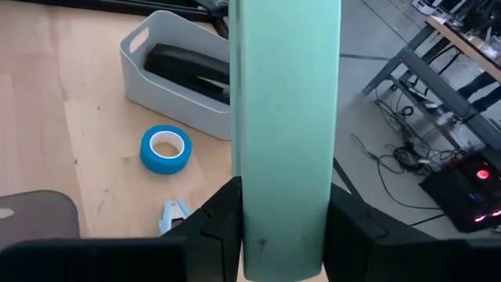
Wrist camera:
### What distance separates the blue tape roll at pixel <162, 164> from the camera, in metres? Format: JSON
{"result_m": 0.308}

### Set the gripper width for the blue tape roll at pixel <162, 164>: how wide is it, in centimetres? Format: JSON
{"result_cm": 6.1}

